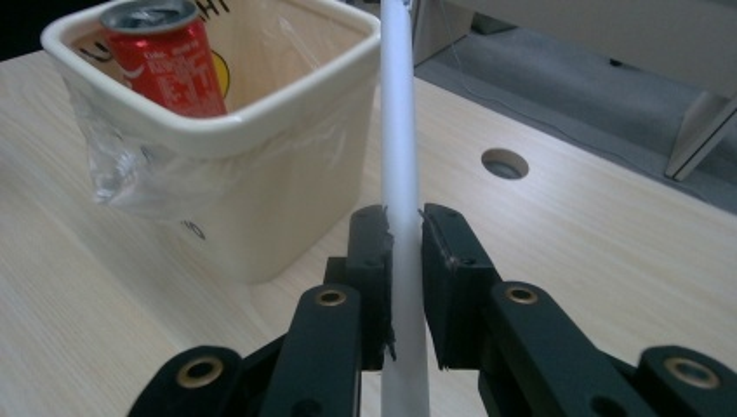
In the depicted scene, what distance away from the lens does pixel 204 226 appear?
0.24 m

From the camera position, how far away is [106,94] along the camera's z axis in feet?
0.60

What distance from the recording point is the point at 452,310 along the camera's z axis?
0.240ft

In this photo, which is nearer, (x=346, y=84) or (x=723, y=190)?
(x=346, y=84)

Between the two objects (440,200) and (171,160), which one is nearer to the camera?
(171,160)

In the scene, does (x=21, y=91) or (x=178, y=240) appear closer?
(x=178, y=240)

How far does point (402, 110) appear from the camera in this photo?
0.12 m

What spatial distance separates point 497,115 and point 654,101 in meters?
1.72

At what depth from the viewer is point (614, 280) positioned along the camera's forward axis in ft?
0.99

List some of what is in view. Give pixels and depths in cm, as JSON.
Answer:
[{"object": "cream square bin", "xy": [235, 122], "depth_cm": 16.9}, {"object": "thin white stick", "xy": [398, 138], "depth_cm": 11.2}, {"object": "red soda can", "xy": [164, 59], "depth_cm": 21.8}]

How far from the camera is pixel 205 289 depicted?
0.27 m

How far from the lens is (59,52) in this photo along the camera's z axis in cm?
19.9

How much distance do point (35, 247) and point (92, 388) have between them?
13.2 centimetres

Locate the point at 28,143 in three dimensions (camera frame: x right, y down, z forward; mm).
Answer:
(-326, -62, 361)

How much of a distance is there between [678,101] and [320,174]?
209.4cm

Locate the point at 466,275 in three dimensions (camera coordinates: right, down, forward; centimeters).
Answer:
(1.9, 1.3, 7.1)

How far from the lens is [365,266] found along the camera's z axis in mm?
73

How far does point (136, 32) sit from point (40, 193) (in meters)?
0.21
